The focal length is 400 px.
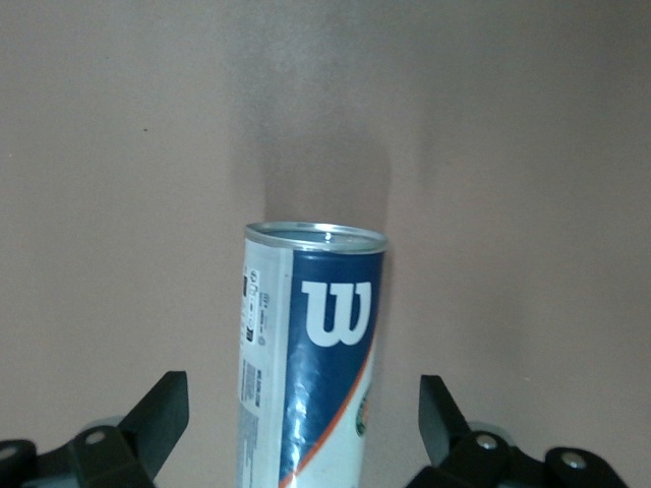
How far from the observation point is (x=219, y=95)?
23.5cm

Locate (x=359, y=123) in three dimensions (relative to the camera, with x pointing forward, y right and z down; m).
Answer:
(0.233, 0.018, -0.074)

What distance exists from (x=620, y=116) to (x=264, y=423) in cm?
25.7

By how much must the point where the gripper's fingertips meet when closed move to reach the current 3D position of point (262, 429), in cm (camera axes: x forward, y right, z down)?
(2.8, -2.2, 2.7)

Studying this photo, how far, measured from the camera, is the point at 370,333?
19.6cm

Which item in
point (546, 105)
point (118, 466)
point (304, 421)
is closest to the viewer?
point (118, 466)

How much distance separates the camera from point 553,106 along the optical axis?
0.225 m

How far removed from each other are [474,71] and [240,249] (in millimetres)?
175

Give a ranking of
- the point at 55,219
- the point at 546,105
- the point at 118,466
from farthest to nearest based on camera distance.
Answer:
the point at 55,219 > the point at 546,105 > the point at 118,466

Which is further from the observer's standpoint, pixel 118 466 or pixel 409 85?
pixel 409 85

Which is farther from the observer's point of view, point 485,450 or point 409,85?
point 409,85

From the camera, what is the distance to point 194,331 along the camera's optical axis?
26.0cm

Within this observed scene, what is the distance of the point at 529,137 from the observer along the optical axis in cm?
22.9

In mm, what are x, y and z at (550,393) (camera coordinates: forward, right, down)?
(252, 144, 94)

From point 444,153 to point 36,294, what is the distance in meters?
0.280

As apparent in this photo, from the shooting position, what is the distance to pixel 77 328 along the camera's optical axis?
265 millimetres

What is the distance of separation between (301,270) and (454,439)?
0.297 ft

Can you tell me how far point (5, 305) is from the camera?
265mm

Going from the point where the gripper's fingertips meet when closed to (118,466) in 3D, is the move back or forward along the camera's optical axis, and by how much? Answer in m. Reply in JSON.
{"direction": "back", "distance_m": 0.077}

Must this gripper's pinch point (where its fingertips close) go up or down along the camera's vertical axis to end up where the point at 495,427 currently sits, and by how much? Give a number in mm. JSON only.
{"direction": "down", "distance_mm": 56}

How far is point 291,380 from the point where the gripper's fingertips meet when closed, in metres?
0.021

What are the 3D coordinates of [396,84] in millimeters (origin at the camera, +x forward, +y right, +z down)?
(228, 39, -95)

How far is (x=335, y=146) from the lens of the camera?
0.775 ft

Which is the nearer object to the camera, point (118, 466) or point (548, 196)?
point (118, 466)

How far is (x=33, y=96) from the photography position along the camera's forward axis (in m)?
0.241

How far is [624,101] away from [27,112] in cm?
35.5

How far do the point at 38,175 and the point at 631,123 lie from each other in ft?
1.181
